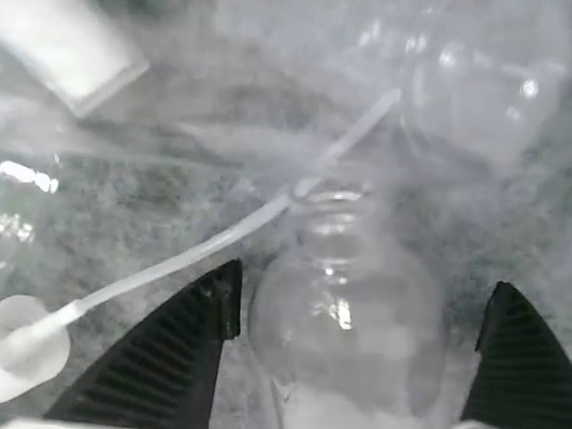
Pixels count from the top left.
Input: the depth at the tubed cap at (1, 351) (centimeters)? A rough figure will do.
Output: 12 cm.
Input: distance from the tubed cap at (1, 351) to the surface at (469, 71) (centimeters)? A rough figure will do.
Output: Approximately 12 cm.
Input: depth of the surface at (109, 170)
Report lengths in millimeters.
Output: Maybe 111 mm.
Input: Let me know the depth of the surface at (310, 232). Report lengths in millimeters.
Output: Roughly 117 mm from the viewpoint.
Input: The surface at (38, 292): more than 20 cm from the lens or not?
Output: no
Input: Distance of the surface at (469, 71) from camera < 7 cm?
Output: no
